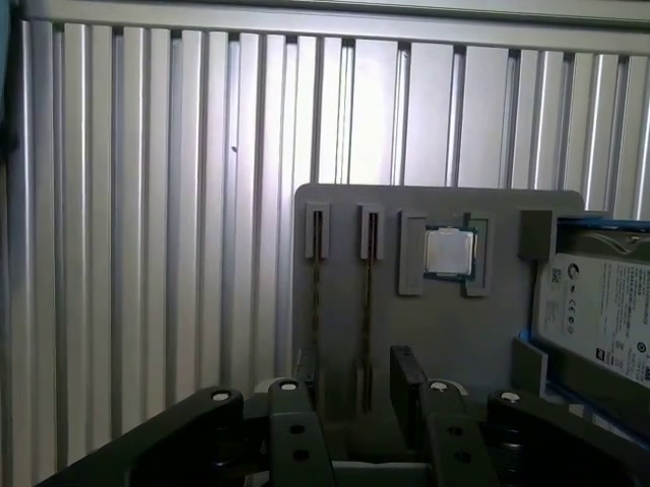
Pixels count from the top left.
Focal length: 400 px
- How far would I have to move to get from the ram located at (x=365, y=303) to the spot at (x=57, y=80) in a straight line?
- ~26.3 cm
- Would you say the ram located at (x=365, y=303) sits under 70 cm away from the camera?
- Yes.
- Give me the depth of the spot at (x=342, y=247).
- About 27.8 cm.
